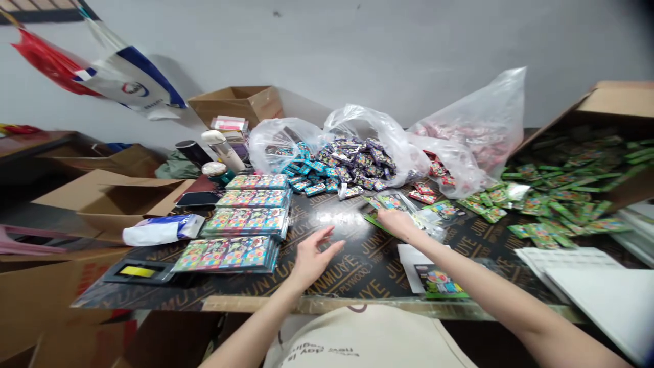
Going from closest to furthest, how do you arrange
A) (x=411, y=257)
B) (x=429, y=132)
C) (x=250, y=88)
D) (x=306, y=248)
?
(x=306, y=248) < (x=411, y=257) < (x=429, y=132) < (x=250, y=88)

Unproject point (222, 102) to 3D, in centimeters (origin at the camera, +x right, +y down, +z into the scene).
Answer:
(-45.2, -44.9, 67.2)

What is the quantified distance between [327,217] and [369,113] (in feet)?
1.72

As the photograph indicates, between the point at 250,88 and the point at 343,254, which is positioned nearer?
the point at 343,254

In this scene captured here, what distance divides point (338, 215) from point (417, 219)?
0.26 meters

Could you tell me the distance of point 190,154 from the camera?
593 millimetres

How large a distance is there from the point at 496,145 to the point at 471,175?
0.27 meters

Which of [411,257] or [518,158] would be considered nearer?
[411,257]

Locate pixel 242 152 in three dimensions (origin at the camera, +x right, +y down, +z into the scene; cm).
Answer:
(-39.6, -18.2, 72.5)

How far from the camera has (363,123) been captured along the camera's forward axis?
76.2 centimetres

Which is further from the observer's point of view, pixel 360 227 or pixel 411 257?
pixel 360 227

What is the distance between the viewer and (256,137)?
548mm

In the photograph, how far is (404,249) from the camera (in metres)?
0.45

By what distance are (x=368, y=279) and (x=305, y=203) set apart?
1.147ft

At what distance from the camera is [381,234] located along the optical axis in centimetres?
49.5

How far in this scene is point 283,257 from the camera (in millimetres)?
439

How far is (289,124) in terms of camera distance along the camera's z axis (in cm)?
53.7

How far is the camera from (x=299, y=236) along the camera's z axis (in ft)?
1.59

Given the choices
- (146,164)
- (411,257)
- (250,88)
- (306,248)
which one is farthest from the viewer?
(146,164)

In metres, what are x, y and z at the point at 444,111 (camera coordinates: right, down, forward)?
(0.493, -0.408, 0.692)

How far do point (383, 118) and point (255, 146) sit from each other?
483 millimetres

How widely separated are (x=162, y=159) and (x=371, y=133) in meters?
1.80

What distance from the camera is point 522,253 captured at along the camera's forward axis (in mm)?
446
